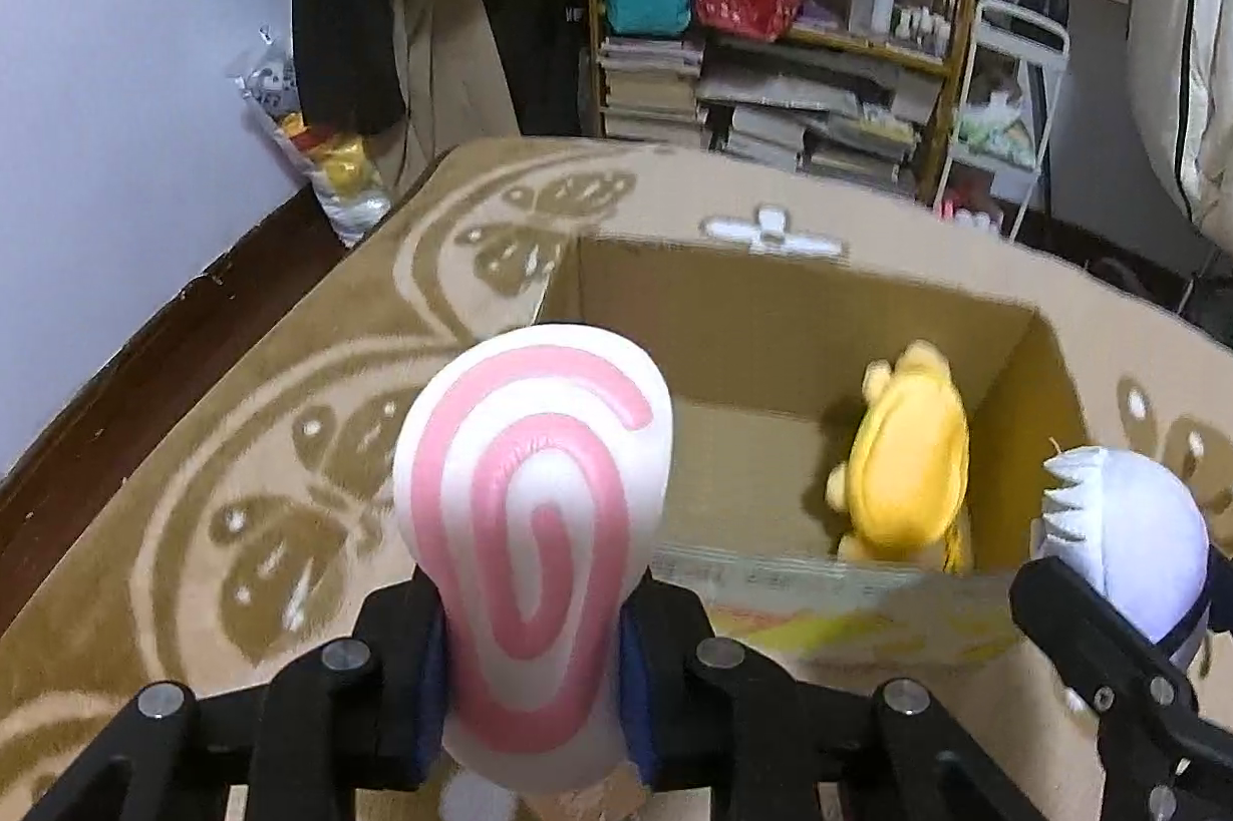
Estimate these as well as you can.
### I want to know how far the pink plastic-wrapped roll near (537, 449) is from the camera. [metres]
Roughly 0.090 m from the viewpoint.

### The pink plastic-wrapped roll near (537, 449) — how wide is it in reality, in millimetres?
Approximately 38 mm.

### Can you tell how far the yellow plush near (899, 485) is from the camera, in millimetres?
I'd estimate 240 mm.

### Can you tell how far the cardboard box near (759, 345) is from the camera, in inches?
Around 11.7 in.

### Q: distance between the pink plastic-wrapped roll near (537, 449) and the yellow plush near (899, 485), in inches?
It comes to 8.9 in.

